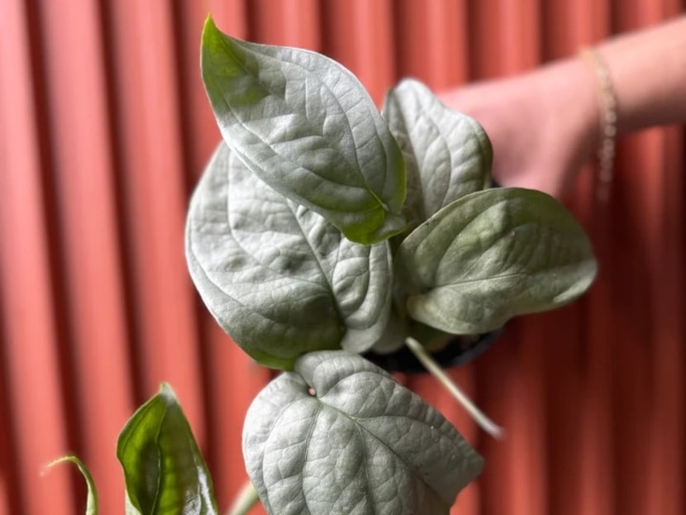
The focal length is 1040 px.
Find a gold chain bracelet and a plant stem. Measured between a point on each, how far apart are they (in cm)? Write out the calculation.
Gold chain bracelet: pixel (605, 121), depth ≈ 46.8 cm
Plant stem: pixel (454, 389), depth ≈ 43.1 cm
Difference in the image plane ≈ 13.6 cm
Depth difference = 46.8 - 43.1 = 3.7 cm
Total distance = √(difference in the image plane² + depth difference²) = √(13.6² + 3.7²) = 14.1 cm
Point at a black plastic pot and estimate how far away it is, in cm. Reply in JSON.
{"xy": [442, 357], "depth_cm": 44.3}
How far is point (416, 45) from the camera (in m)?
0.505
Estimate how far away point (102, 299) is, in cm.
49.7
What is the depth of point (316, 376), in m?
0.342
